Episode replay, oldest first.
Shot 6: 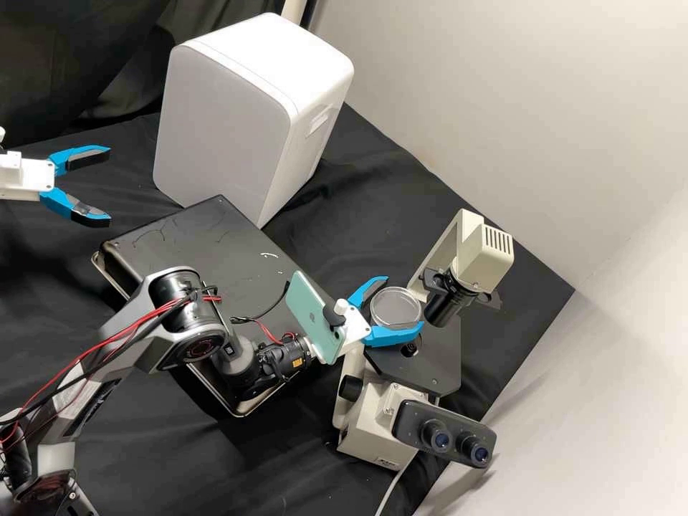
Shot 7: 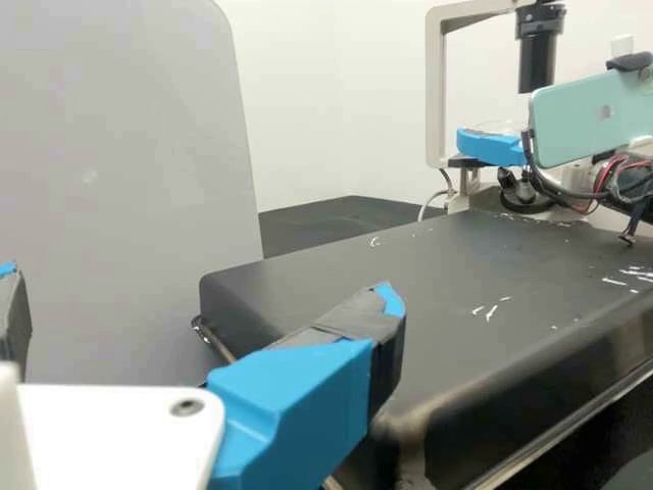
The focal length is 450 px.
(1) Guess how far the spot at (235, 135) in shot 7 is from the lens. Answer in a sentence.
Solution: The spot at (235, 135) in shot 7 sits 15.7 inches from the camera.
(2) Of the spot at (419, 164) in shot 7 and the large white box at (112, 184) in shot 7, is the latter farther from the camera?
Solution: no
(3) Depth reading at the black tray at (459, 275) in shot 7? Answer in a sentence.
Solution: The black tray at (459, 275) in shot 7 appears at a camera distance of 12.5 inches.
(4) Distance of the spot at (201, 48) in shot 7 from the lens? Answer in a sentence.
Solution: Looking through the camera, the spot at (201, 48) in shot 7 is about 14.6 inches away.
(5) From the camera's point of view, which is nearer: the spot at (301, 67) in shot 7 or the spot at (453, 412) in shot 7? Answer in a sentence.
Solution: Of the spot at (301, 67) in shot 7 and the spot at (453, 412) in shot 7, the one in front from the camera's view is the spot at (453, 412) in shot 7.
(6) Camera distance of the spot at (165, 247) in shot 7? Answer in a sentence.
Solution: From where the picture was taken, the spot at (165, 247) in shot 7 is about 14.7 inches away.
